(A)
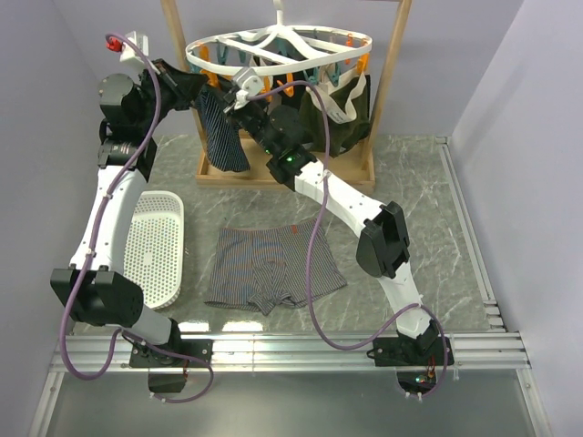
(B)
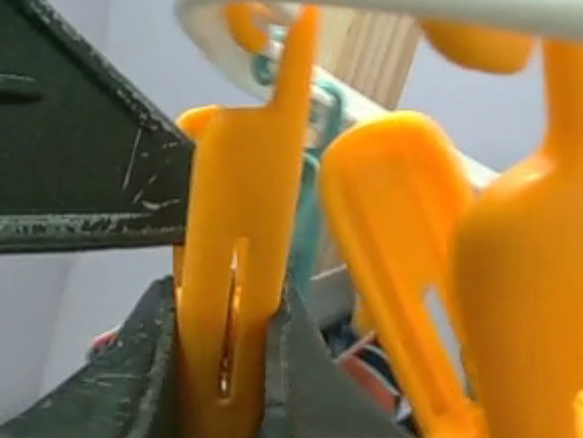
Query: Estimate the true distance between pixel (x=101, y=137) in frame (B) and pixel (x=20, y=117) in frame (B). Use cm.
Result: 1.2 cm
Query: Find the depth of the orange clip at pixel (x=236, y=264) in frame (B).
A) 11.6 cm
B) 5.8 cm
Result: A
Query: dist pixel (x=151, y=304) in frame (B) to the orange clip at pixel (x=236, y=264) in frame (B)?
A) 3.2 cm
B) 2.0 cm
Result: B
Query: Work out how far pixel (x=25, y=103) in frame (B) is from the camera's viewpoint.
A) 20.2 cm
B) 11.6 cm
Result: B
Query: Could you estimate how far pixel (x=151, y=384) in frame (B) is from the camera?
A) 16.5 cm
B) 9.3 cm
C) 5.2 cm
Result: B
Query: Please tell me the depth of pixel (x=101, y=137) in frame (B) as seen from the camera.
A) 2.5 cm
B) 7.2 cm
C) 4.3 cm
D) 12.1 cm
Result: D
